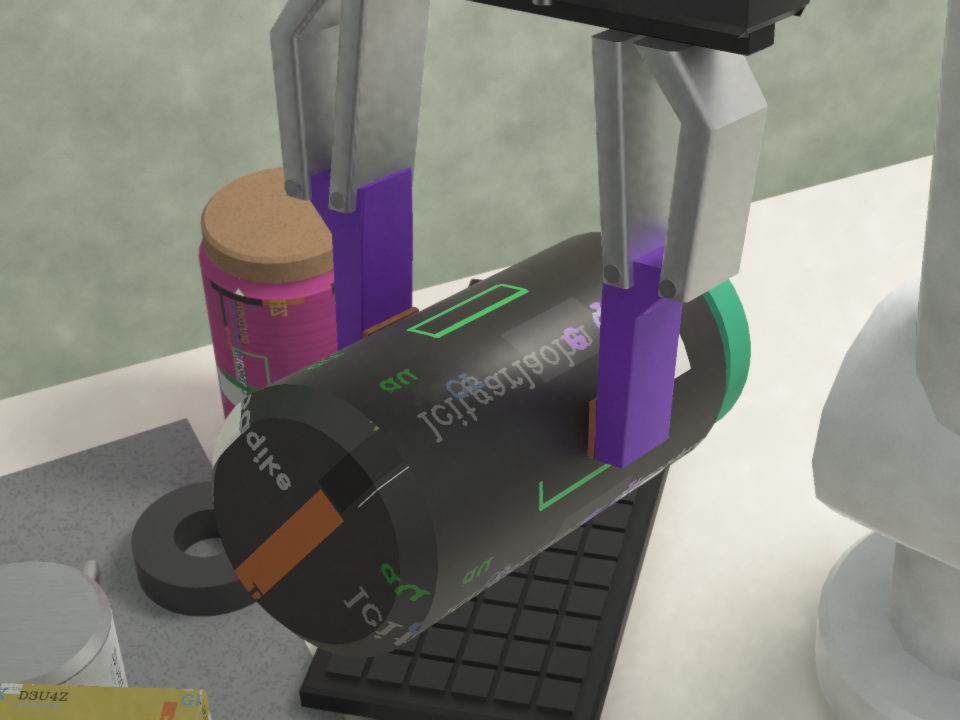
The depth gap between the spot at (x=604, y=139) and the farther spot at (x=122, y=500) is 58.7 cm.
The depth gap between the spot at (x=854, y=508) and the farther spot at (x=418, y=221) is 63.9 cm.
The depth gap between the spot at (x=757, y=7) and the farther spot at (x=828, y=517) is 58.6 cm.
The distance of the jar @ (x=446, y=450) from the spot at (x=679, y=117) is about 9.0 cm.
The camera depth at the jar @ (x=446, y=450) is 49.4 cm.
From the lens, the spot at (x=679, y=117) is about 48.3 cm away.
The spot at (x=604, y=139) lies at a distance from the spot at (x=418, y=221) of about 103.8 cm.
